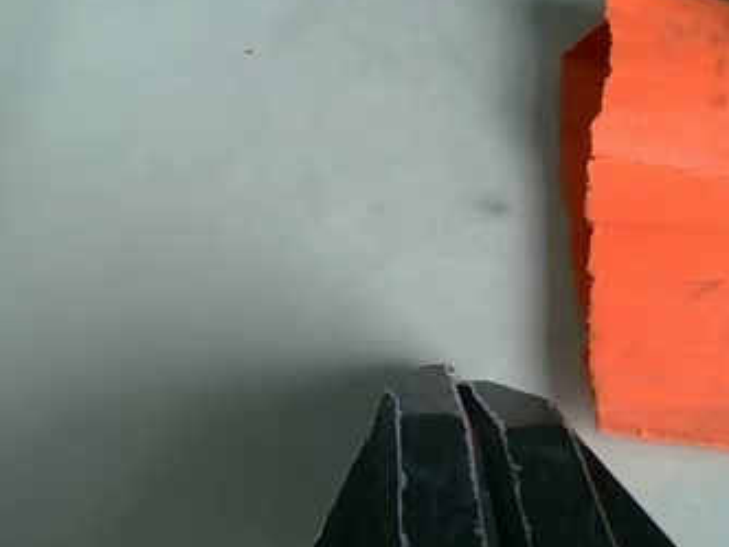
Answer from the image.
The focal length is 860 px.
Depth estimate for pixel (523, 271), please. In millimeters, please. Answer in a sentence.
The distance between the camera and pixel (523, 271) comes out to 113 mm.
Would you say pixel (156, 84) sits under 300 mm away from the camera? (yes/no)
yes
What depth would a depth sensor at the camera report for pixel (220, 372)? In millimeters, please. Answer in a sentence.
The distance between the camera and pixel (220, 372) comes out to 105 mm.
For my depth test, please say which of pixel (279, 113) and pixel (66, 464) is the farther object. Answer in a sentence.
Between pixel (279, 113) and pixel (66, 464), the more distant from the lens is pixel (279, 113).
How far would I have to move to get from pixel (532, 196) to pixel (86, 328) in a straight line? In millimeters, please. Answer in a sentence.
Measured in 3D, the distance from pixel (532, 196) to pixel (86, 328) is 61 mm.
